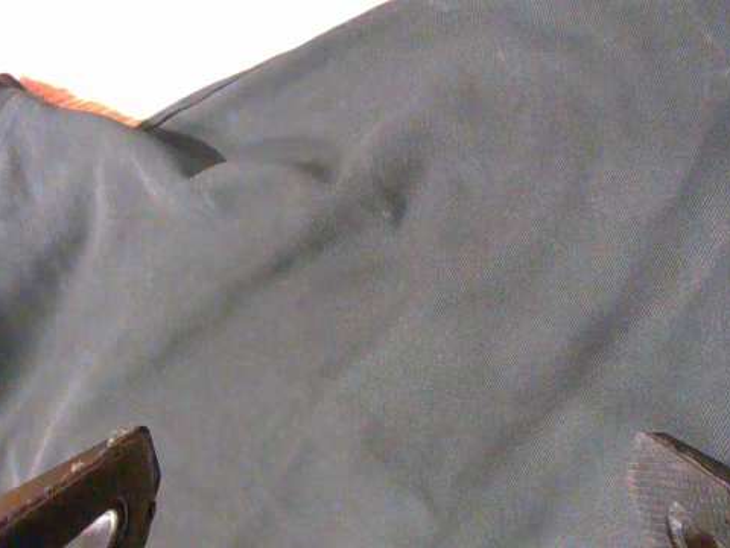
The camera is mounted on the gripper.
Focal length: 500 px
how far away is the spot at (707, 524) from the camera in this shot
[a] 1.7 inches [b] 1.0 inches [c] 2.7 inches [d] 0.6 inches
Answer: c
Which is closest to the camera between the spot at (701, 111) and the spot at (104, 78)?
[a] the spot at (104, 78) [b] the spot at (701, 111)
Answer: b
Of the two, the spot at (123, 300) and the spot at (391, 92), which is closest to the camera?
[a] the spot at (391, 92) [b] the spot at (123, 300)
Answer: a
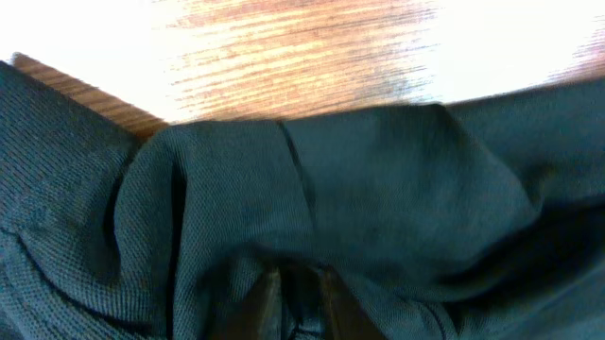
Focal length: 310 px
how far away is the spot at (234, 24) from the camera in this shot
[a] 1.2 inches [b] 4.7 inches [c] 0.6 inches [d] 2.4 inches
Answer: b
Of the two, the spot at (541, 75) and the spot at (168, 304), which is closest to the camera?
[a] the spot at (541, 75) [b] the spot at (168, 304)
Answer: b
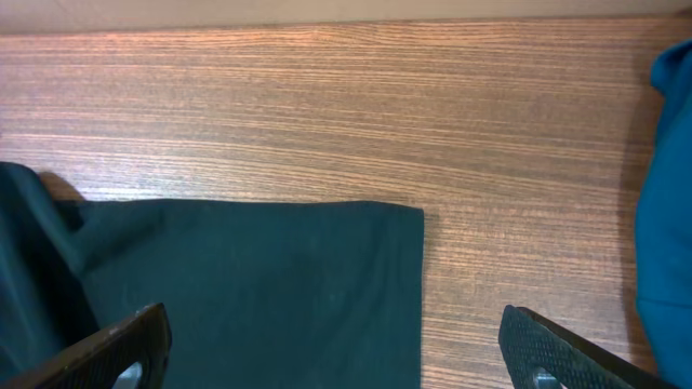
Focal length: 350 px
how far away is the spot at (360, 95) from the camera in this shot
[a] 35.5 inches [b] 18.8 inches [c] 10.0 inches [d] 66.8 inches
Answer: c
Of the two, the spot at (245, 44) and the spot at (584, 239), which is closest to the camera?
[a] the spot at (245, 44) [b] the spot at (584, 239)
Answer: b
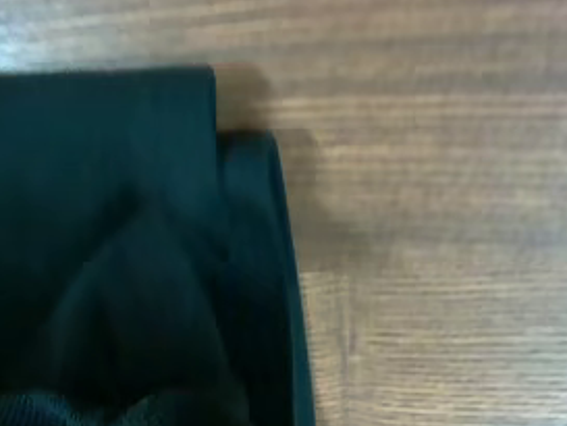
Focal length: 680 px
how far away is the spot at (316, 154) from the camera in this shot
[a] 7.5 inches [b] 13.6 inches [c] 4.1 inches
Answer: a
